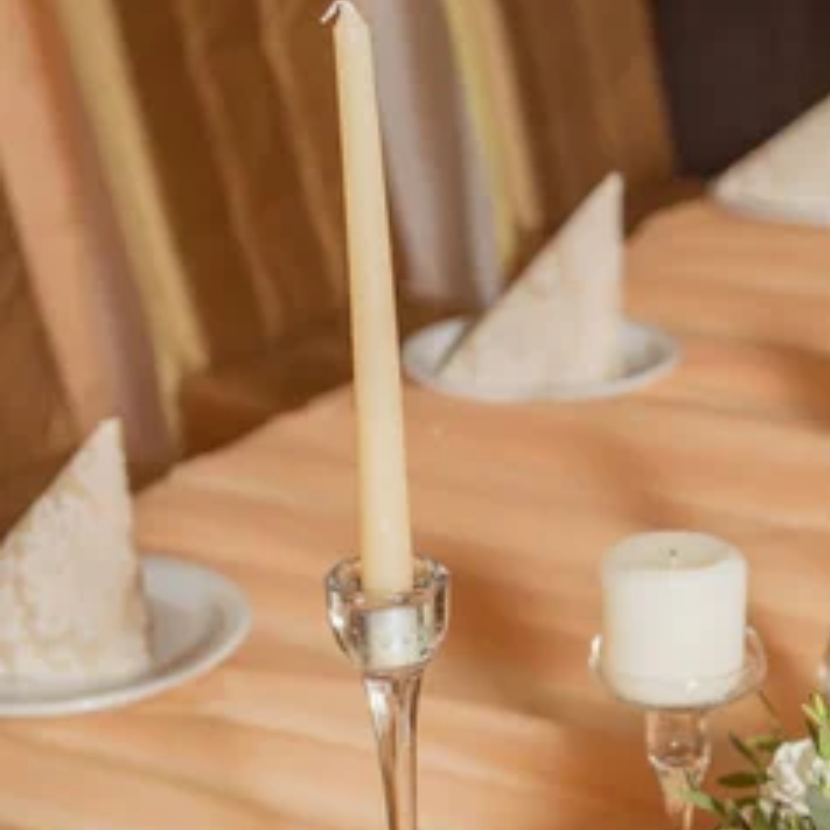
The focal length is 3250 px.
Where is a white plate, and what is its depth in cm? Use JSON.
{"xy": [628, 379], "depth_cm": 230.5}
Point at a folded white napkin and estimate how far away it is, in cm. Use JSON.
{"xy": [555, 309], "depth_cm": 231.3}
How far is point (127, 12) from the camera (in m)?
2.757
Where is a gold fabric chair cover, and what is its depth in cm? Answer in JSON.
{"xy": [225, 145], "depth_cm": 288.8}
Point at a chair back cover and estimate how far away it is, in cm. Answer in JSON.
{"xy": [569, 19], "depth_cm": 329.8}
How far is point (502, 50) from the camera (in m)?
3.200
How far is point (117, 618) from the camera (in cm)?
188.9
